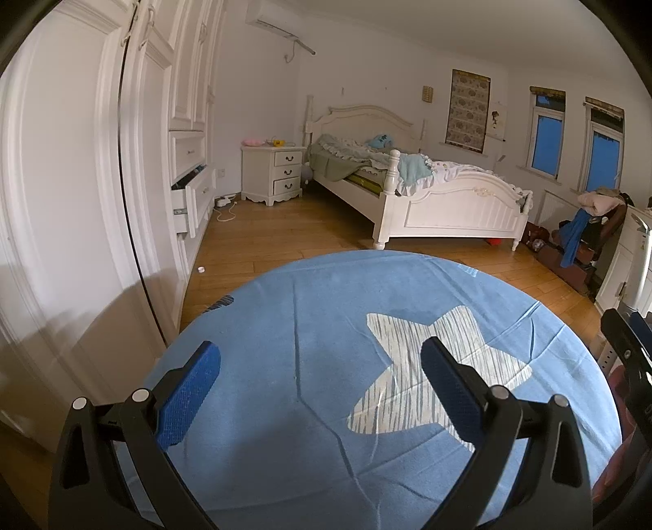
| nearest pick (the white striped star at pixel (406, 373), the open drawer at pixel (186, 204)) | white striped star |
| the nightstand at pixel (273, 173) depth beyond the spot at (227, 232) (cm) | 47 |
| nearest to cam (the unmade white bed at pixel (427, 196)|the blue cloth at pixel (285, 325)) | blue cloth |
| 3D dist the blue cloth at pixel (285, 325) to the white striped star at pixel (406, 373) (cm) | 13 |
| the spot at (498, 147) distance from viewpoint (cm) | 287 |
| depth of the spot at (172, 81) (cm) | 61 |
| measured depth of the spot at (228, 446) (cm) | 14 |
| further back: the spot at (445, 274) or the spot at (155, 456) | spot at (445, 274) |
